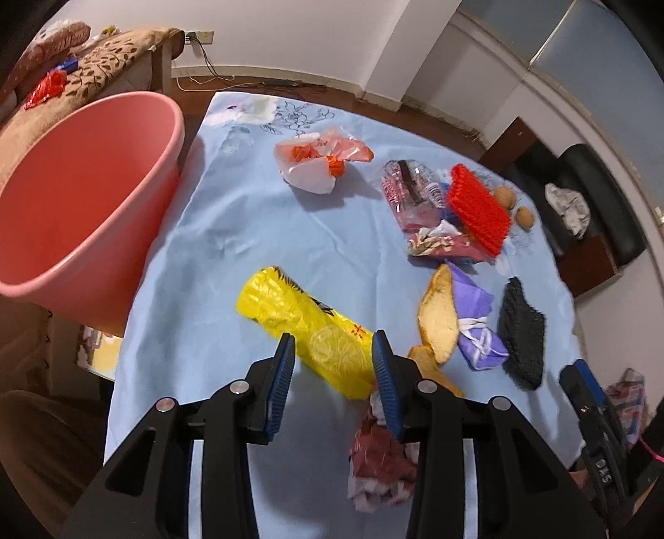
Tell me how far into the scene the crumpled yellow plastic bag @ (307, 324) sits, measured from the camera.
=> 131 mm
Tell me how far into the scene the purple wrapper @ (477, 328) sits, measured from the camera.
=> 174 mm
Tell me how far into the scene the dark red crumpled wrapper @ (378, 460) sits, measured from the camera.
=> 95 mm
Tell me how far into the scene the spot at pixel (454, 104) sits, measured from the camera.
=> 1595 mm
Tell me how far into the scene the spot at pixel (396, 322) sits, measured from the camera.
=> 178 mm
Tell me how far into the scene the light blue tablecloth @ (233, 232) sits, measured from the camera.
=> 162 mm
